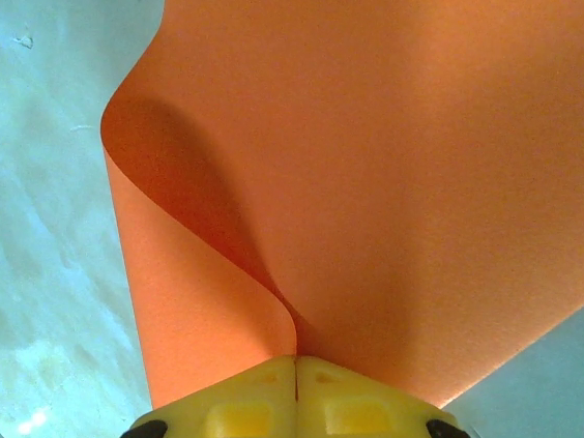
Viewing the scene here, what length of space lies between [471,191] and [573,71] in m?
0.02

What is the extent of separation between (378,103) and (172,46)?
0.165 feet

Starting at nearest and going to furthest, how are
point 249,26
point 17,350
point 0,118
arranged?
point 249,26 → point 0,118 → point 17,350

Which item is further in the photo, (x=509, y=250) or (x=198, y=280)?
(x=198, y=280)

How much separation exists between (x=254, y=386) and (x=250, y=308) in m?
0.02

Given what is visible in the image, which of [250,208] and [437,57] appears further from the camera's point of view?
[250,208]

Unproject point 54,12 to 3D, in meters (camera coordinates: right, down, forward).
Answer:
(-0.065, -0.056, 0.111)

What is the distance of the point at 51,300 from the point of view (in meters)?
0.14

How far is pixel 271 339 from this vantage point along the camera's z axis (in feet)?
0.31

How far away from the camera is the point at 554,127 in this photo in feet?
0.20

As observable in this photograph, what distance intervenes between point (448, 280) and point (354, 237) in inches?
0.74

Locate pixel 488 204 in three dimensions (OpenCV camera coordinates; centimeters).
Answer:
(3.2, -0.2, 6.7)

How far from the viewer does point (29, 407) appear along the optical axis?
0.17 metres

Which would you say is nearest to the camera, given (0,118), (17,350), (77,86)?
(77,86)

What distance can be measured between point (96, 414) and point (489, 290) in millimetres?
140

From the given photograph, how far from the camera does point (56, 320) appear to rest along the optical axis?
0.469ft

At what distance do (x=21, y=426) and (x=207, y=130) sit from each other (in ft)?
0.57

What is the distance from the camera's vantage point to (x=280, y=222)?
0.285ft

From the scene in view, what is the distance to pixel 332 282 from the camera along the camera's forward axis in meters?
0.08

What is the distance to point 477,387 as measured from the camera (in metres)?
0.07

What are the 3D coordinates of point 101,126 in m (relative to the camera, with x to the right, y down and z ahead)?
(-0.051, -0.025, 0.109)

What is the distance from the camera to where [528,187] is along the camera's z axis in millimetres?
64

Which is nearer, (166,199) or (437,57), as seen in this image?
(437,57)
